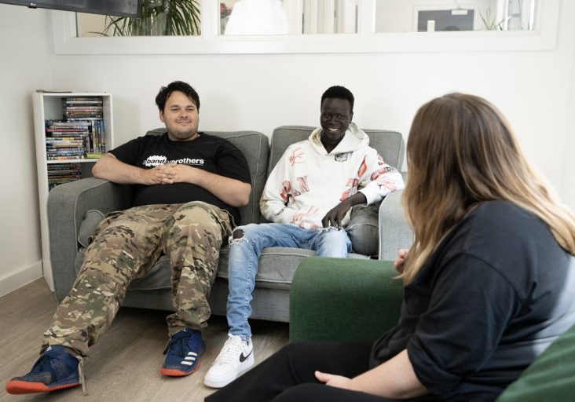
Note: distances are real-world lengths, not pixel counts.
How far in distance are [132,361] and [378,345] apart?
137cm

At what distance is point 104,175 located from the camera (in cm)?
290

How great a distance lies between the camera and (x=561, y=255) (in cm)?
107

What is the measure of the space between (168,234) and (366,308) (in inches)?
46.7

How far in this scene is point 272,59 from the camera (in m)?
3.34

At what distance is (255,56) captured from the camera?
336 centimetres

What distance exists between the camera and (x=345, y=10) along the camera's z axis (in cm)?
327

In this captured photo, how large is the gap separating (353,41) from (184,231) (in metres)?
1.44

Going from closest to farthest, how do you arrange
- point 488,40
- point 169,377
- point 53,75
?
point 169,377 < point 488,40 < point 53,75

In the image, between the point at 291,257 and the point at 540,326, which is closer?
the point at 540,326

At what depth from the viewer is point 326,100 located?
2.78 meters

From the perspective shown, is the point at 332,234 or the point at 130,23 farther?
the point at 130,23

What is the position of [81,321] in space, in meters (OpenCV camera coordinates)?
(-0.73, 0.43, 2.18)

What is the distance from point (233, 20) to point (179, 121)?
812 millimetres

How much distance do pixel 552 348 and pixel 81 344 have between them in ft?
5.40

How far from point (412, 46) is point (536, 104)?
0.69 metres

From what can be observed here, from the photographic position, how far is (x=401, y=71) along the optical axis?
3.19m

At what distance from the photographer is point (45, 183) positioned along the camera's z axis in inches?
127

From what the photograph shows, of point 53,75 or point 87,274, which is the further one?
point 53,75

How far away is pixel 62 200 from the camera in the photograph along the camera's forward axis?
2.63m

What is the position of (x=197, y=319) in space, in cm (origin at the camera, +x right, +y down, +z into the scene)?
(-34, 46, 235)

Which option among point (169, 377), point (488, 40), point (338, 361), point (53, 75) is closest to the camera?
point (338, 361)

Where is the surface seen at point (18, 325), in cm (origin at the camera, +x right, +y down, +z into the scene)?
(-121, 56, 276)
